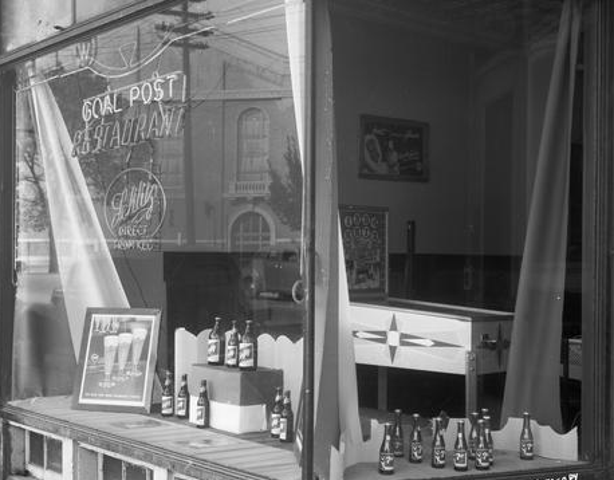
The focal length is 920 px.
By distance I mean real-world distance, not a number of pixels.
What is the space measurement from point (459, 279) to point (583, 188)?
2253 mm

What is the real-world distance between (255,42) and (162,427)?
217 cm

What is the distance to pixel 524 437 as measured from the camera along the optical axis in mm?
4447

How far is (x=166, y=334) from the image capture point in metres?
5.53

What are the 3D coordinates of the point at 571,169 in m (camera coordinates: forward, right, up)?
(4.41, 1.27, 0.34)

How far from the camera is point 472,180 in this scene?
649cm

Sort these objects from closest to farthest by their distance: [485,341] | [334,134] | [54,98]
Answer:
[334,134] < [485,341] < [54,98]

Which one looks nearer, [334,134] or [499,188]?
[334,134]

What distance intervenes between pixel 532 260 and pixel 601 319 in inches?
20.2

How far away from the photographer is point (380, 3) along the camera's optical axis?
206 inches

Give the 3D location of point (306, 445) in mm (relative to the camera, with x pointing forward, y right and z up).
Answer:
(3851, -3, -860)

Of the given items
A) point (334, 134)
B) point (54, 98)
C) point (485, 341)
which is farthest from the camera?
point (54, 98)

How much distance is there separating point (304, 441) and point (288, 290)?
1041 millimetres

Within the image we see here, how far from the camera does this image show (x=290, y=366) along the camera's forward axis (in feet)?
15.7

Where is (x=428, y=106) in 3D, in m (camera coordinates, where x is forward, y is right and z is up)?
(6.62, 0.88, 0.96)

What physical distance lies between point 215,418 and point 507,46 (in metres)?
2.83

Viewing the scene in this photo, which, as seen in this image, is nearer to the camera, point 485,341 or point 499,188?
point 485,341

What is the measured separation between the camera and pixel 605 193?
4.22 metres

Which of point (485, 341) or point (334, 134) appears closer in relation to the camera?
point (334, 134)

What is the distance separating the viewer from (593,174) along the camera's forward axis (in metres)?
4.26

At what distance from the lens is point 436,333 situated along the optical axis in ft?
16.7

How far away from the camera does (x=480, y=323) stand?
4936 mm

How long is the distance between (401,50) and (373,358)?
2400mm
